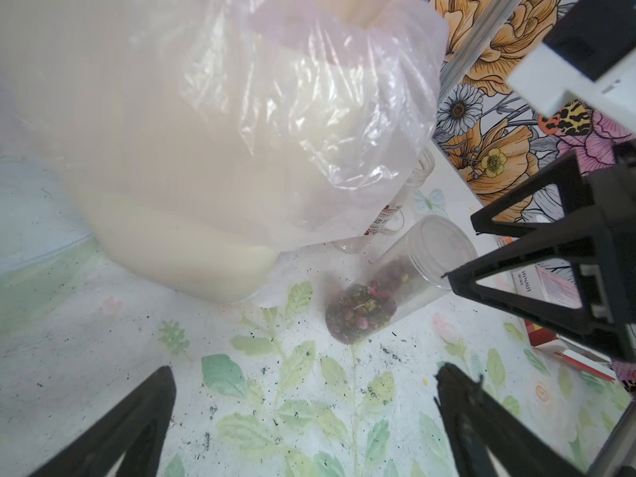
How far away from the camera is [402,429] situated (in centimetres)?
30.3

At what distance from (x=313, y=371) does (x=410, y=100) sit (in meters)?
0.269

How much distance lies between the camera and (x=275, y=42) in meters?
0.087

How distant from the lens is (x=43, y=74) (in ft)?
0.313

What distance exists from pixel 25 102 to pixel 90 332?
0.212 metres

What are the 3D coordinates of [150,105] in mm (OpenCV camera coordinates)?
(-63, -47, 97)

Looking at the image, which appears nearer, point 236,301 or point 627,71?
point 627,71

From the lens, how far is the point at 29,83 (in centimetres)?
9.8

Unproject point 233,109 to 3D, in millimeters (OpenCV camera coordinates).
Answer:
(-31, -44, 94)

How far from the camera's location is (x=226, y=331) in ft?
0.940

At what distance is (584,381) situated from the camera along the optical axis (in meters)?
0.450

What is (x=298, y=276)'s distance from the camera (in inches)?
13.87

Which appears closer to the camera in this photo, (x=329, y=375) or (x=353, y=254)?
(x=329, y=375)

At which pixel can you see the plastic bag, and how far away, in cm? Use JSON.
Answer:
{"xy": [308, 123], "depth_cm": 9.9}

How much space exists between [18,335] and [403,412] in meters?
0.380

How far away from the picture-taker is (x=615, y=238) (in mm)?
116

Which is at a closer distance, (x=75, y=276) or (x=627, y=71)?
(x=627, y=71)

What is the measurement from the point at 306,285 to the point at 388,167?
0.807 ft
